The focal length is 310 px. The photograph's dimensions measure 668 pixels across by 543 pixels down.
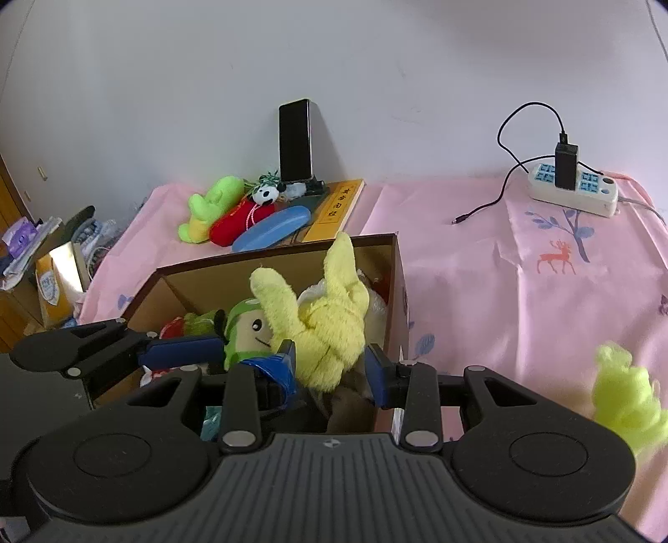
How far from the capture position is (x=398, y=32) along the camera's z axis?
0.410 meters

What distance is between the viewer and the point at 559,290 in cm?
29.6

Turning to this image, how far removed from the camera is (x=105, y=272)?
0.630 m

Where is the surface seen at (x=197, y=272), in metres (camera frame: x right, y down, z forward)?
(-0.173, 0.000, 0.373)

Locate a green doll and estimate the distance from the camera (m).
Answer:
(246,330), 0.302 m

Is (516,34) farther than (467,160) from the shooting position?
No

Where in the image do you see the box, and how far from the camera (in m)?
(397,267), 0.260 m

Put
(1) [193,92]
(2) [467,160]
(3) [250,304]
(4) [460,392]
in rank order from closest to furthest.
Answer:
(4) [460,392]
(3) [250,304]
(2) [467,160]
(1) [193,92]

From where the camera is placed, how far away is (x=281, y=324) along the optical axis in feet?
0.637

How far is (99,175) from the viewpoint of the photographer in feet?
2.942

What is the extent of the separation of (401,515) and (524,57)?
0.605m

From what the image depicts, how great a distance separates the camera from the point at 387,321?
8.32 inches

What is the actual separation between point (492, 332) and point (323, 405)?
19.9 centimetres

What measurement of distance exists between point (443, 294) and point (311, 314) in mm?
213

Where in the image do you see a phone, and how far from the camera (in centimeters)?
(295, 140), 56.8 centimeters

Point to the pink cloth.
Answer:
(522, 301)

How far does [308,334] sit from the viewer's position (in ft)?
0.634

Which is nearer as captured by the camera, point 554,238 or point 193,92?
point 554,238

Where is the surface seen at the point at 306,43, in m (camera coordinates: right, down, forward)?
(-0.050, -0.429, 0.468)

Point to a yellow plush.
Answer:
(330,330)

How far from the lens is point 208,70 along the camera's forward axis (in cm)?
54.9

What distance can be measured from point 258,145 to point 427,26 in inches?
17.39

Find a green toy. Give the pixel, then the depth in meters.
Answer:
(211, 203), 0.641 meters
